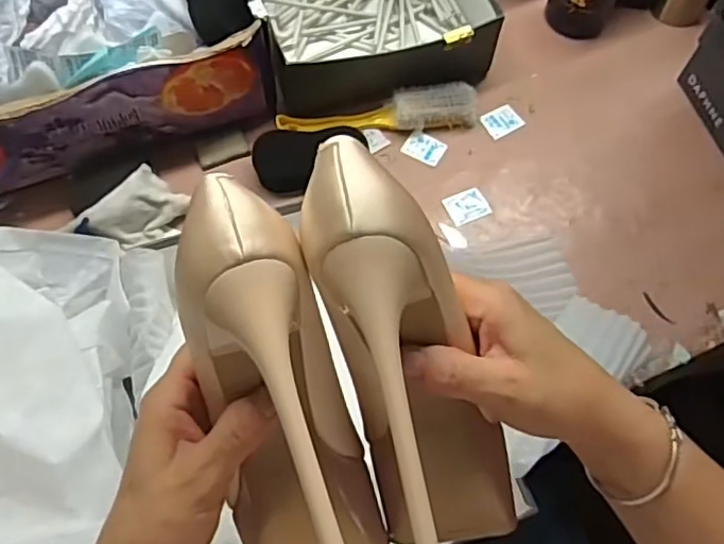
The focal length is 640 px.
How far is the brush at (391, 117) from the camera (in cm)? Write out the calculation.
Edge pixels: (277, 128), (477, 101)
Real span across the view ≈ 23.4 cm
Span in pixels = √((477 - 277)² + (128 - 101)²) = 202 px
Depth = focal length · real span / span in pixels = 640 · 23.4 / 202 = 74.1 cm
